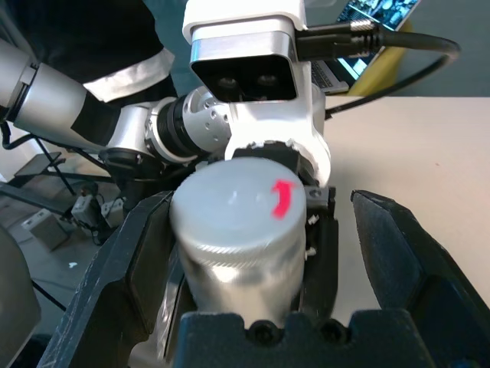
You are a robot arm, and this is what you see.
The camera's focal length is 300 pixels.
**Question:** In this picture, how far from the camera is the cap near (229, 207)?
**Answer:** Approx. 112mm.

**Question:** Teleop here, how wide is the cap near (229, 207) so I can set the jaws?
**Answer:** Approx. 51mm.

